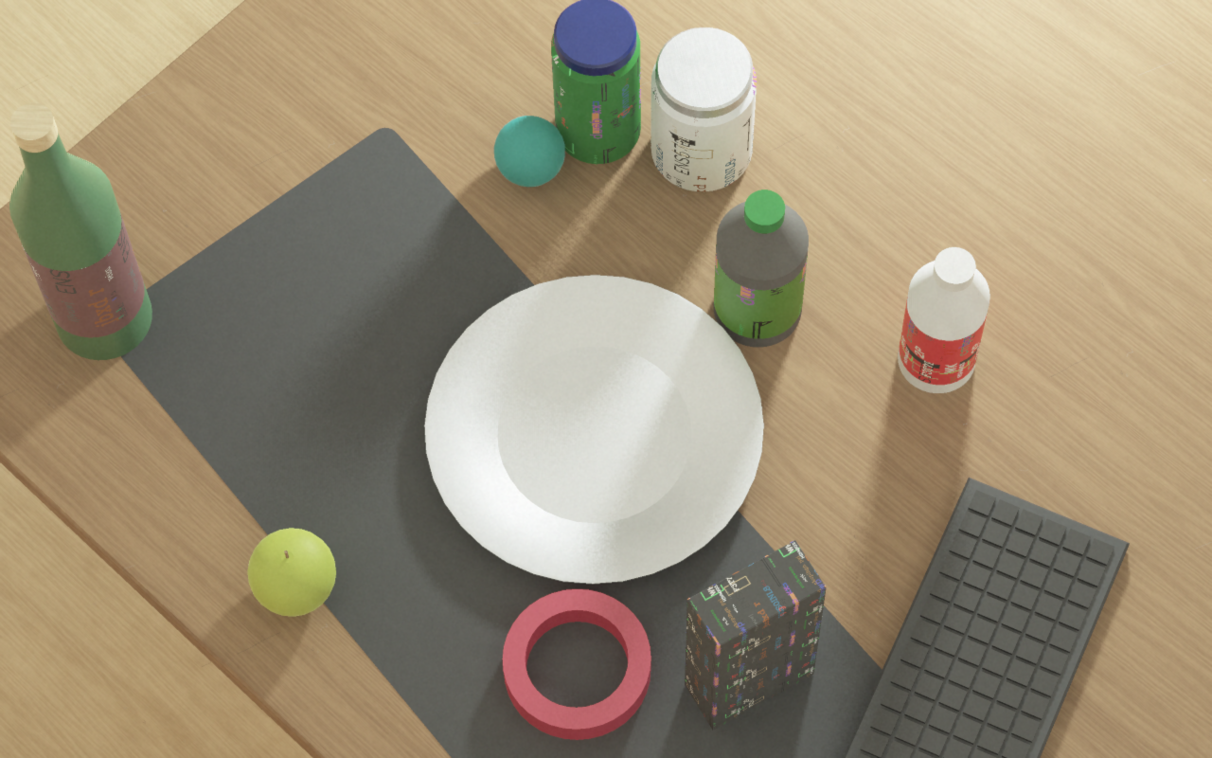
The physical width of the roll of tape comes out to 11 cm.
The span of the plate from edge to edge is 26 cm.
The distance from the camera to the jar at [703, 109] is 226 cm.
